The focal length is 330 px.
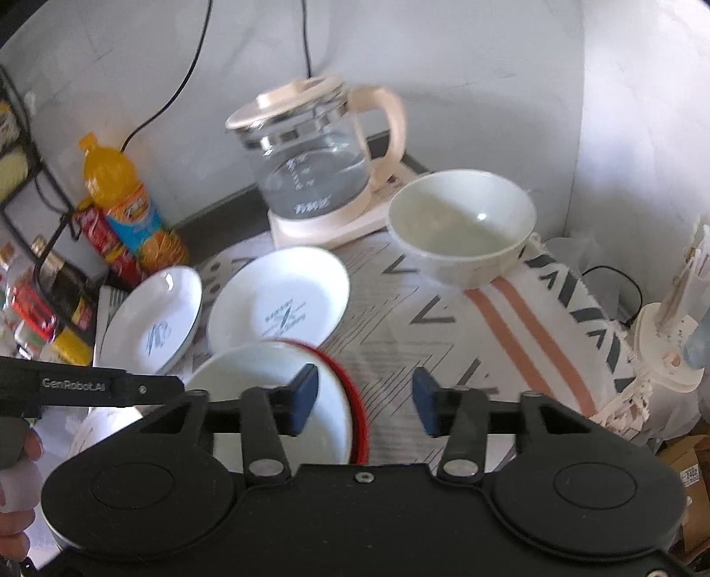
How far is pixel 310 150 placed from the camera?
348mm

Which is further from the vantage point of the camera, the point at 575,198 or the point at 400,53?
the point at 575,198

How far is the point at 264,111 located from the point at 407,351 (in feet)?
0.993

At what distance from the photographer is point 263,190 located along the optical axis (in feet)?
1.316

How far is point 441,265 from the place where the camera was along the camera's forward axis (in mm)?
292

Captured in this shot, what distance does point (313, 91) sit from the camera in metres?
0.317

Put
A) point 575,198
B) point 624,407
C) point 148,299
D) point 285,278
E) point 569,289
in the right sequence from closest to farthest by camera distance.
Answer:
point 624,407, point 569,289, point 285,278, point 148,299, point 575,198

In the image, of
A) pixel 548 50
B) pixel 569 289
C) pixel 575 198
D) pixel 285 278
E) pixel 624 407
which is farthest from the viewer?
pixel 575 198

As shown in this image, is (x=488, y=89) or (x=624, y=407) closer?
(x=624, y=407)

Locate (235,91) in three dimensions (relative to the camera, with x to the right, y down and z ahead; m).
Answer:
(-0.203, -0.319, 0.424)

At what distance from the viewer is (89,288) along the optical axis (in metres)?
0.434

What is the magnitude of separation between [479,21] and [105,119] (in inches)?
27.17

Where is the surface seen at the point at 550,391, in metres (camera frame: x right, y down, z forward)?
(0.170, 0.090, 0.258)

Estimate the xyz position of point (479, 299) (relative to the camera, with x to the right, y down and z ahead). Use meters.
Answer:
(0.122, 0.006, 0.335)

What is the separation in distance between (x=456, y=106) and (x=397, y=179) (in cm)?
26.5

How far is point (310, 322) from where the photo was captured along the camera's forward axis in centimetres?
36.8

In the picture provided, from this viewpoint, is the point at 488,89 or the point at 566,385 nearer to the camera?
the point at 566,385

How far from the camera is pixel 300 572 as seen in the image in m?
0.033

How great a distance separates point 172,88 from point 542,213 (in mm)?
997

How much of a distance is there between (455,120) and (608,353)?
53.9cm

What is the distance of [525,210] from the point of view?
0.311 m

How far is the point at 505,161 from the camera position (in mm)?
713

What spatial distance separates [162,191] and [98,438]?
1.365 ft
